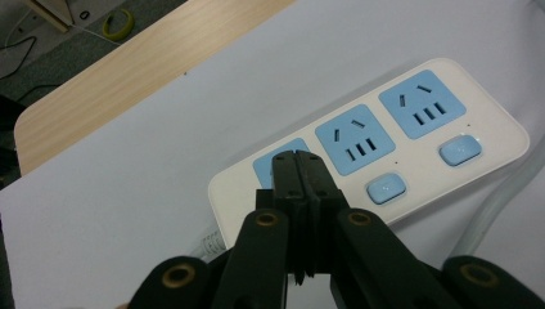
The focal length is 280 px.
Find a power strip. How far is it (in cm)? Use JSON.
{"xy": [424, 134], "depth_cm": 14.7}
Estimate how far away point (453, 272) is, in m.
0.06
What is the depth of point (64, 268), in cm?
21.0
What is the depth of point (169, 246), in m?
0.20
